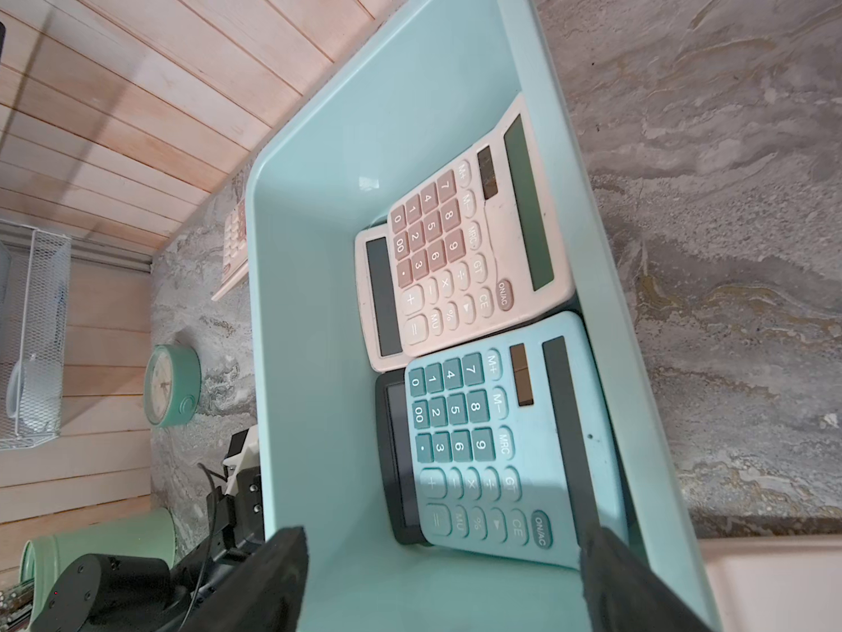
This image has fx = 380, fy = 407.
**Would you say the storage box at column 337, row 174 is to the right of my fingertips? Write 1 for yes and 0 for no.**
0

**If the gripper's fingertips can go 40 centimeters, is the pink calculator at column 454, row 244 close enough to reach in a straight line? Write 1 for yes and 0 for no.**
1

